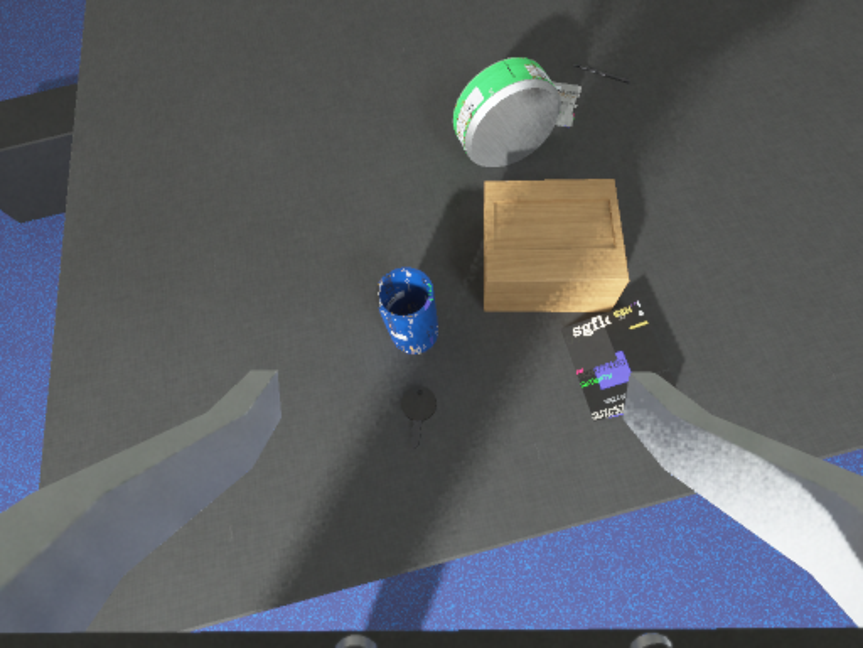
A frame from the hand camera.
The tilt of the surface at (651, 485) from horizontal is 0°.
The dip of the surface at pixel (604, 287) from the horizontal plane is 88°.
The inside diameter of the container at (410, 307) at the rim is 33 millimeters.
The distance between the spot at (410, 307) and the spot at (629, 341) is 162 millimeters.
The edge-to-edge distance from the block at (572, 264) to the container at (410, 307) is 37 millimeters.
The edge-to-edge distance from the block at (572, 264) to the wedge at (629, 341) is 5 millimeters.
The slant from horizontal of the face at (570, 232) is 0°.
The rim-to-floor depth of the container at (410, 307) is 61 millimeters.
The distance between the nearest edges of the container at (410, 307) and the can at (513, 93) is 134 millimeters.
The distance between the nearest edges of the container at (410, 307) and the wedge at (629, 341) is 93 millimeters.
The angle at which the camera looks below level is 66°.
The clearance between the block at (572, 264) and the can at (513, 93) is 44 millimeters.
